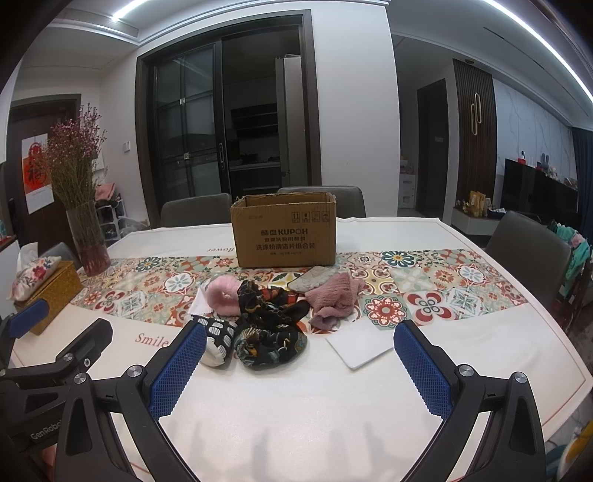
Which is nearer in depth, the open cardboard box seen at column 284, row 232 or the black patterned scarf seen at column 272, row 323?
The black patterned scarf is the nearer one.

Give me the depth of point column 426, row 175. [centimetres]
That's 316.6 centimetres.

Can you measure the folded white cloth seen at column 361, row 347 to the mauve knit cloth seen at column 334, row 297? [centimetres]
Around 9.5 centimetres.

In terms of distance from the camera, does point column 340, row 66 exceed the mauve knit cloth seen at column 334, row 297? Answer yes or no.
Yes

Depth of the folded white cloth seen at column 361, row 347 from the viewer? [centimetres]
Depth: 30.9 centimetres.

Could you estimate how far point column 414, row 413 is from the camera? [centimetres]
Estimated at 20.3 centimetres.

